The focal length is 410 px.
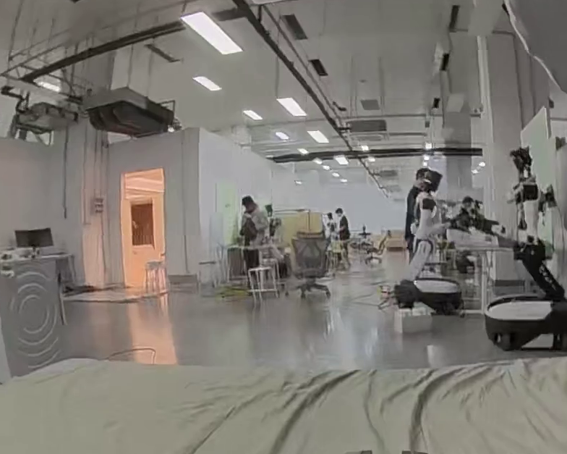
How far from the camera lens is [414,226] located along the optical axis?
438.0 cm

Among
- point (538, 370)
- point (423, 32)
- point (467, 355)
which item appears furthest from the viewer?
point (423, 32)

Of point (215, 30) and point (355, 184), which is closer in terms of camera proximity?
point (215, 30)

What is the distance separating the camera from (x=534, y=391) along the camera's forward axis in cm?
84.0

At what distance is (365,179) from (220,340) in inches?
182.86

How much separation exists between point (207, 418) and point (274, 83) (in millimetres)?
7950

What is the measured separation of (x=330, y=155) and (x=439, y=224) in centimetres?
387.1

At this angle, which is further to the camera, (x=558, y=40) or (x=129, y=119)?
(x=129, y=119)

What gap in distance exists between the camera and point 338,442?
73.6cm

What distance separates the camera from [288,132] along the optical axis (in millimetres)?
8245

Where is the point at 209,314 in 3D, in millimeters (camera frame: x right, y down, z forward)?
(-961, 1071, 5107)

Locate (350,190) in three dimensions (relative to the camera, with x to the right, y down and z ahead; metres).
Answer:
(1.219, -0.679, 7.538)

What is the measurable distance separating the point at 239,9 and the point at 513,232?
4.038m

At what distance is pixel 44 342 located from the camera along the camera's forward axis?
2.674m

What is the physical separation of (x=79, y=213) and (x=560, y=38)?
26.875 feet

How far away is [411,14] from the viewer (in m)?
6.890

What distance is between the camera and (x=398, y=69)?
793.5 centimetres

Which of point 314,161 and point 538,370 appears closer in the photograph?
point 538,370

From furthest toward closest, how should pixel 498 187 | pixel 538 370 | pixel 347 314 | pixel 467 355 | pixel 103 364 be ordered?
pixel 498 187 → pixel 347 314 → pixel 467 355 → pixel 103 364 → pixel 538 370

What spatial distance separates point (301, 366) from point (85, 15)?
24.593 feet

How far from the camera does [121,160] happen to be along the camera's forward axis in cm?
820.3

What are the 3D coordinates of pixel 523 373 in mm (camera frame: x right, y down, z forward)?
(670, 412, 964)

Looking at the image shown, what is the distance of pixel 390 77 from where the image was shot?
8.018 meters
